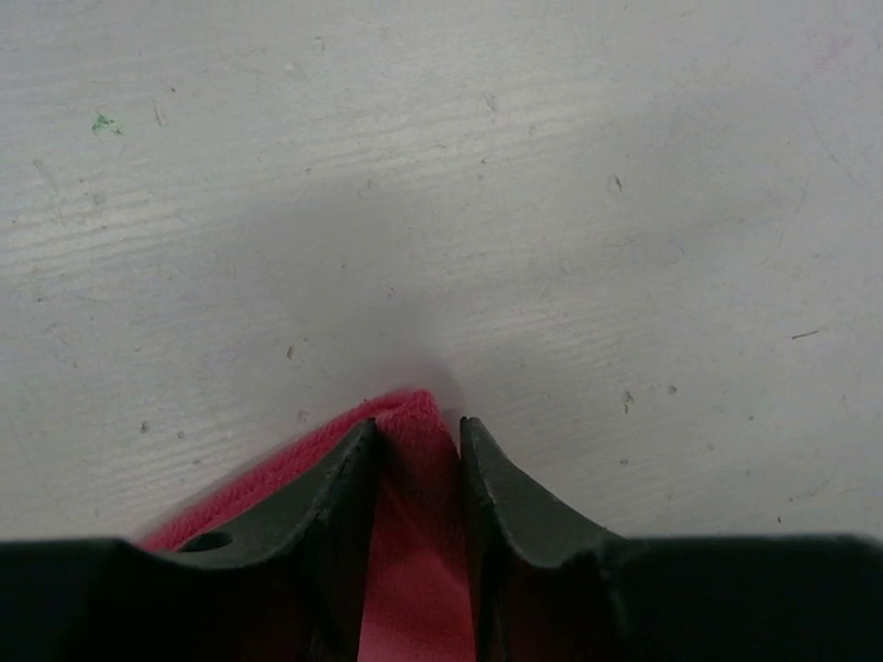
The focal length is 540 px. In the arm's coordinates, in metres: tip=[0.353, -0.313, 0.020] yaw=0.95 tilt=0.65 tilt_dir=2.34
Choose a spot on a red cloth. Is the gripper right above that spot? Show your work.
Red cloth: pixel (418, 619)
Going straight down, the gripper lands at: (419, 420)
Gap right in the picture ≈ 0.000 m
Gap up in the picture ≈ -0.063 m
Picture right, in the arm's axes = (cos(yaw), sin(yaw)) = (cos(0.95), sin(0.95)) = (0.582, 0.813)
Picture up, in the arm's axes = (-sin(yaw), cos(yaw)) = (-0.813, 0.582)
Move = gap right × picture right + gap up × picture up = 0.000 × (0.582, 0.813) + (-0.063) × (-0.813, 0.582) = (0.051, -0.037) m
New position = tip + move = (0.353, -0.313) + (0.051, -0.037) = (0.404, -0.350) m
Distance to move = √(0.051² + (-0.037)²) = 0.063 m
Lined up (within 0.02 m)? 0.063 ≥ 0.02, so no
